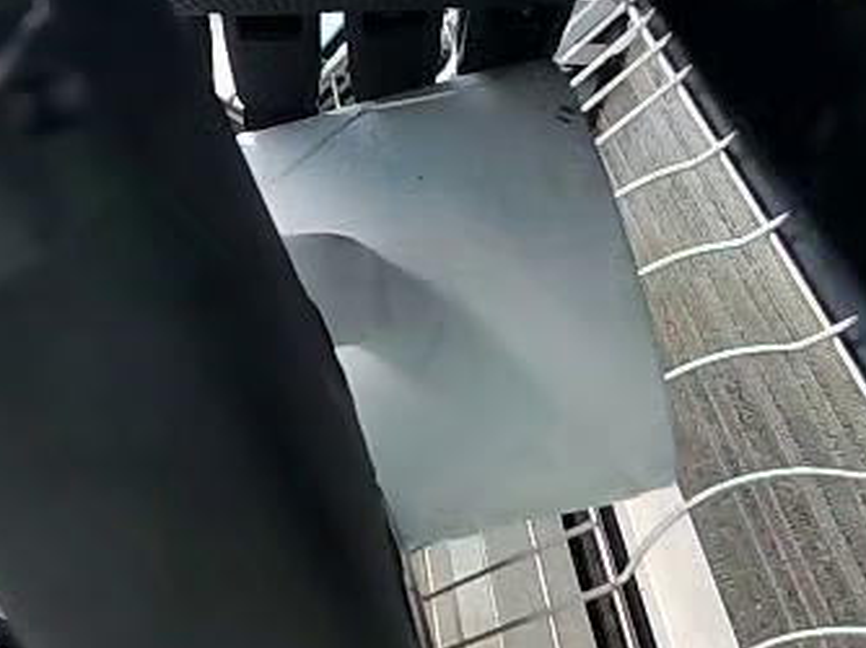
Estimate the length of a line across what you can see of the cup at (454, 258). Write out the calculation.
Physical span ≈ 6.3 cm
Endpoints: (407, 100), (532, 514)
Span in pixels = √((532 - 407)² + (514 - 100)²) = 432 px
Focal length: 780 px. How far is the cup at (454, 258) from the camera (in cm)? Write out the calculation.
Depth = focal length · physical span / span in pixels = 780 · 6.3 / 432 = 11.4 cm
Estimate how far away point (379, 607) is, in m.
0.066
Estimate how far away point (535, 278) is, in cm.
10.5
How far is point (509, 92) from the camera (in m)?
0.119
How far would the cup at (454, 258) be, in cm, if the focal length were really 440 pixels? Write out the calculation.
Depth = focal length · physical span / span in pixels = 440 · 6.3 / 432 = 6.4 cm
